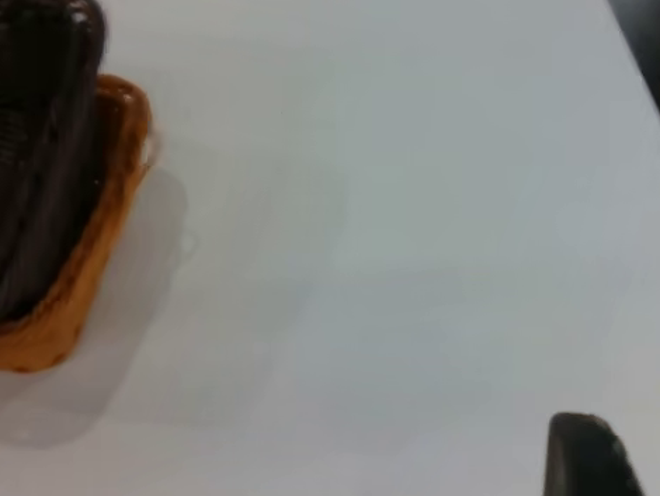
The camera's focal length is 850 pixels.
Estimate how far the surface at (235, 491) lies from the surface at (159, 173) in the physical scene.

9.4 inches.

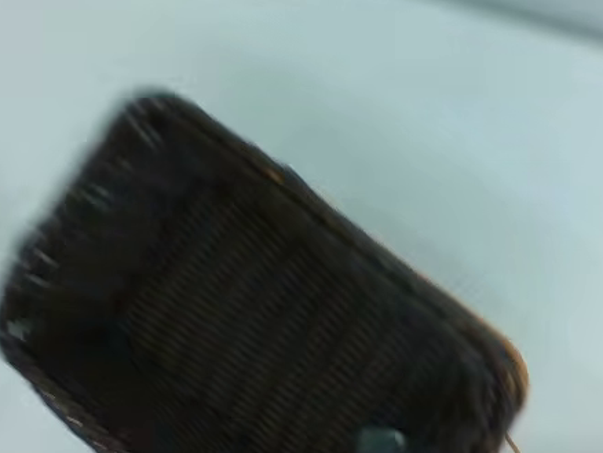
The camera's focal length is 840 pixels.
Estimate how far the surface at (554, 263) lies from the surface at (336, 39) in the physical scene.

9.9 inches.

